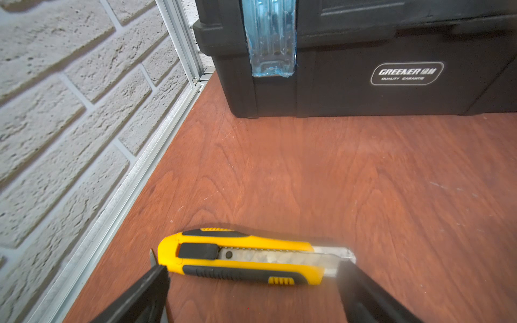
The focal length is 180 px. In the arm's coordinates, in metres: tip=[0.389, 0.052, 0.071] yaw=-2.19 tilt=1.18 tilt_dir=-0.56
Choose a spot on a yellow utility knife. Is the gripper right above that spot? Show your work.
Yellow utility knife: at (246, 256)
Going straight down, the gripper lands at: (265, 283)
Gap right in the picture ~ -0.014 m
Gap up in the picture ~ 0.017 m
Picture right, in the arm's axes = (cos(yaw), sin(yaw)) = (cos(-2.19), sin(-2.19)) = (-0.580, -0.814)
Picture up, in the arm's axes = (-sin(yaw), cos(yaw)) = (0.814, -0.580)
Move = gap right * picture right + gap up * picture up = -0.014 * (-0.580, -0.814) + 0.017 * (0.814, -0.580) = (0.022, 0.002) m
Goal = tip + move = (0.389, 0.052) + (0.022, 0.002) = (0.411, 0.054) m
Length of the move = sqrt(0.022**2 + 0.002**2) = 0.022 m
Lined up (within 0.02 m)? 0.022 >= 0.02, so no
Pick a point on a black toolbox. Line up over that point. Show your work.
Black toolbox: at (364, 70)
Going straight down, the gripper lands at: (265, 283)
Gap right in the picture ~ 0.113 m
Gap up in the picture ~ 0.163 m
Picture right, in the arm's axes = (cos(yaw), sin(yaw)) = (cos(-2.19), sin(-2.19)) = (-0.580, -0.814)
Picture up, in the arm's axes = (-sin(yaw), cos(yaw)) = (0.814, -0.580)
Move = gap right * picture right + gap up * picture up = 0.113 * (-0.580, -0.814) + 0.163 * (0.814, -0.580) = (0.067, -0.187) m
Goal = tip + move = (0.389, 0.052) + (0.067, -0.187) = (0.456, -0.135) m
Length of the move = sqrt(0.067**2 + (-0.187)**2) = 0.199 m
Already lined up (within 0.02 m)? 0.199 >= 0.02, so no
